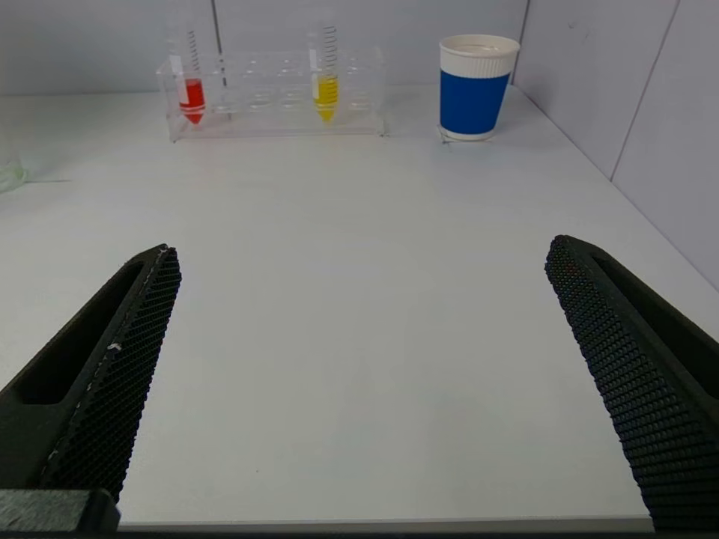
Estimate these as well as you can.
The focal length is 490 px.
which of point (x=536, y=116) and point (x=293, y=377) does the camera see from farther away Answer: point (x=536, y=116)
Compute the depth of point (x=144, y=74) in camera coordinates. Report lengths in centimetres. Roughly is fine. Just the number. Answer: 66
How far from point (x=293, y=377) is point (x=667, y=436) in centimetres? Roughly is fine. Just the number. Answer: 21
